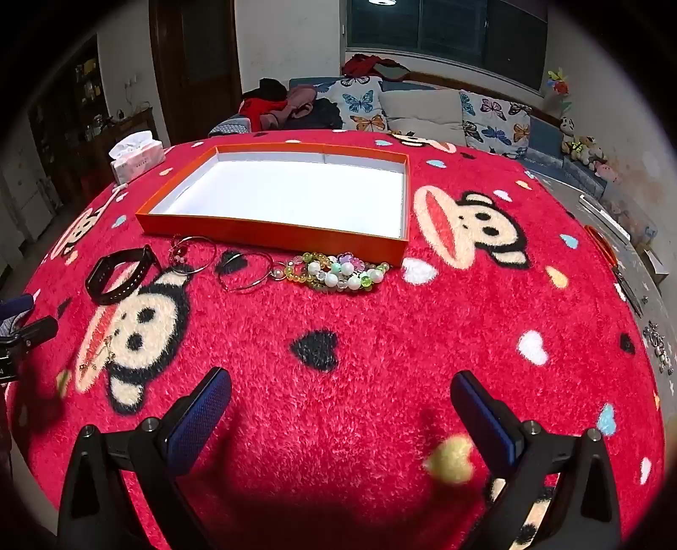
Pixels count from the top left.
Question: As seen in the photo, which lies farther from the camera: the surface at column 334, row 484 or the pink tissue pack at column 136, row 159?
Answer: The pink tissue pack at column 136, row 159.

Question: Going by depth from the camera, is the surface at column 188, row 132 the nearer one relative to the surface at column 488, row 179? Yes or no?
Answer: No.

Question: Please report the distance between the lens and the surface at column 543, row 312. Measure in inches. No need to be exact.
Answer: Around 7 inches.

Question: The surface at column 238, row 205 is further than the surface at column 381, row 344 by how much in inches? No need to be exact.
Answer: Around 4 inches.

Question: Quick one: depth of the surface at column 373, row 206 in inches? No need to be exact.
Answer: Around 11 inches.

